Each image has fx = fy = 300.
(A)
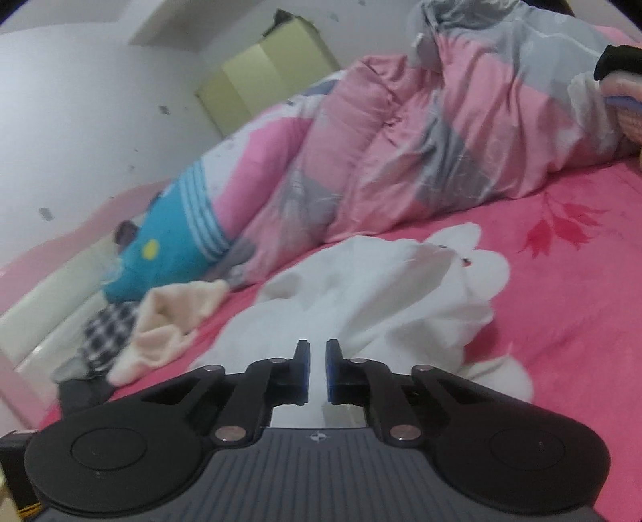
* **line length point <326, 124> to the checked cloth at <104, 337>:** 77.2 centimetres
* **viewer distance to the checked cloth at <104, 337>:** 64.6 centimetres
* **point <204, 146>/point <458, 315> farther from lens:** Point <204, 146>
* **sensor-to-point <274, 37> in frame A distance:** 163.4 centimetres
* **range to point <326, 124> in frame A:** 58.9 centimetres
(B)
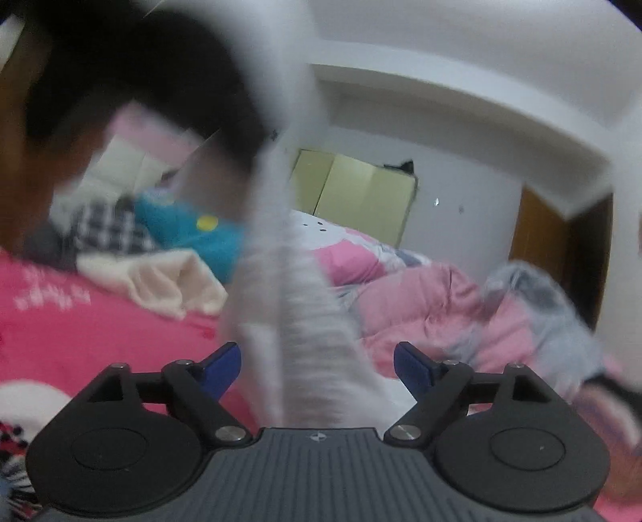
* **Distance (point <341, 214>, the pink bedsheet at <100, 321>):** 213.7 centimetres
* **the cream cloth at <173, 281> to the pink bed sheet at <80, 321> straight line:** 25.4 centimetres
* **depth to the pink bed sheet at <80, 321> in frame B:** 30.8 centimetres
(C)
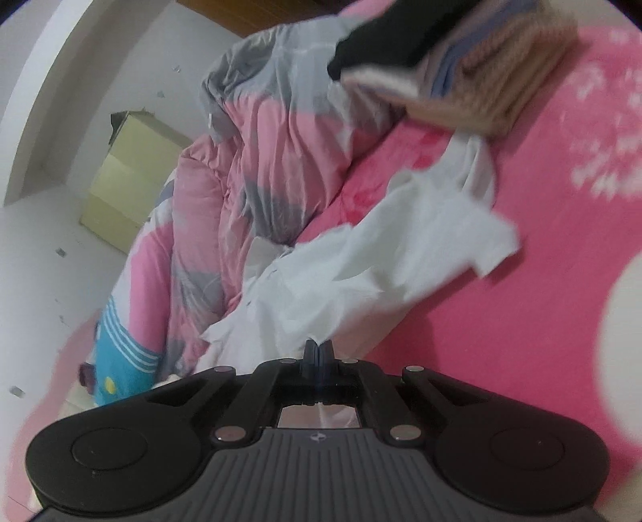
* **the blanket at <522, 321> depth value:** 15.2 centimetres
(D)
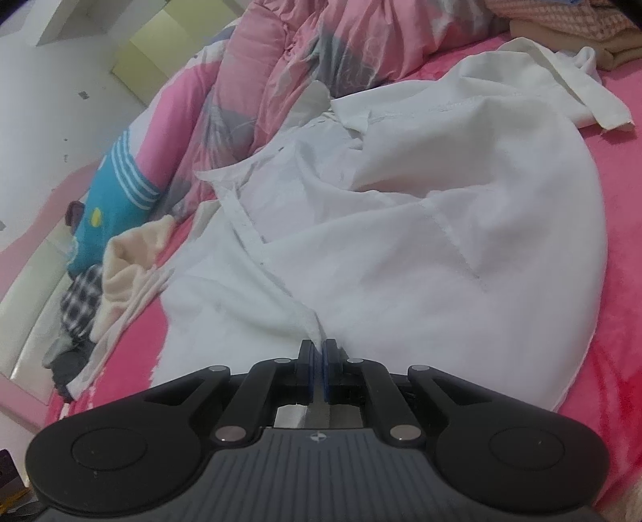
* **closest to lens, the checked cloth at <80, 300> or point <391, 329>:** Point <391, 329>
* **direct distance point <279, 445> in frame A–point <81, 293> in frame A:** 132.9 centimetres
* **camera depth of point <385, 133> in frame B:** 270.4 centimetres
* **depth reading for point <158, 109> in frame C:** 199.2 centimetres
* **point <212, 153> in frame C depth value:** 70.8 centimetres
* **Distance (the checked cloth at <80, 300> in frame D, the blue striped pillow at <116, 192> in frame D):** 32.7 centimetres
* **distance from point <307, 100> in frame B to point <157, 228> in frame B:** 221.0 centimetres
